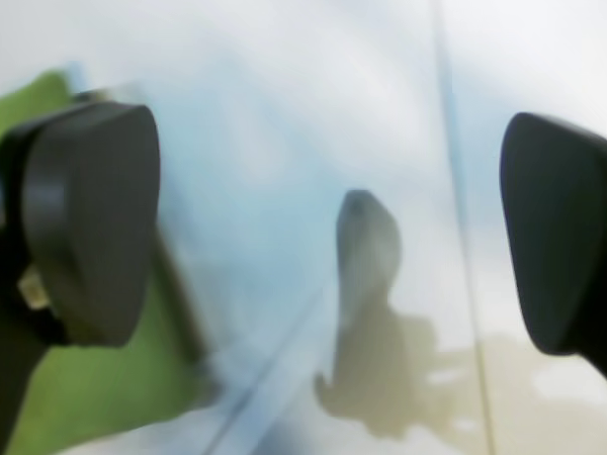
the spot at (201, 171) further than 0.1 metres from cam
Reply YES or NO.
YES

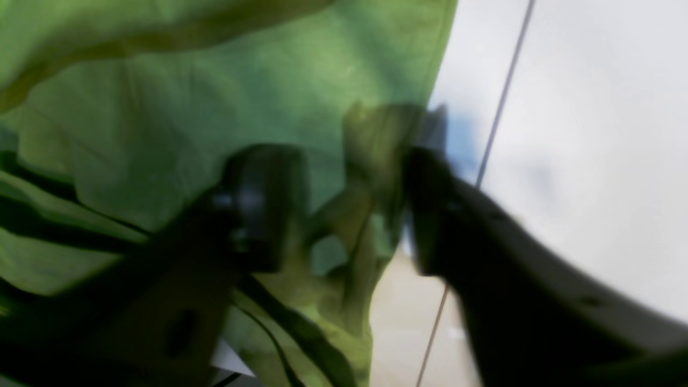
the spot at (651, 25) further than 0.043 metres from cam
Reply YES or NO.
YES

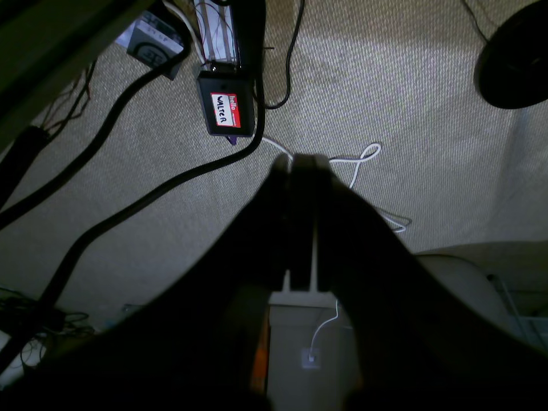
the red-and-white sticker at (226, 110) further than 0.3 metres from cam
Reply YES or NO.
YES

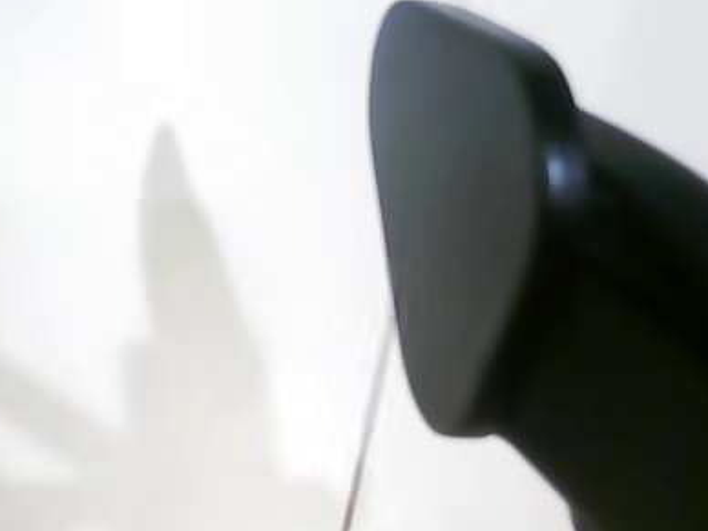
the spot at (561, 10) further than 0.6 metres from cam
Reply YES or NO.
NO

